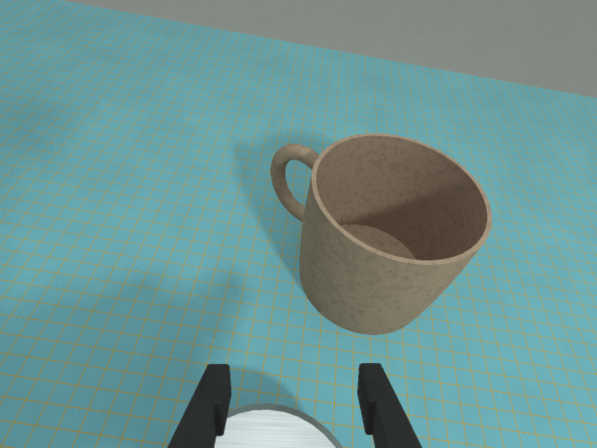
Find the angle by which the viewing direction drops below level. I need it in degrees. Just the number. 48
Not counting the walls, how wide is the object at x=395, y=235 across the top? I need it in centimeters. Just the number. 9
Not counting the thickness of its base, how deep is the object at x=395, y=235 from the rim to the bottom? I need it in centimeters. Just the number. 8
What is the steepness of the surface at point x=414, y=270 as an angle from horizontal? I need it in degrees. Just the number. 90
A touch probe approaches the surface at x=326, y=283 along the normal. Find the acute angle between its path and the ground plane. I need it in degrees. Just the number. 3
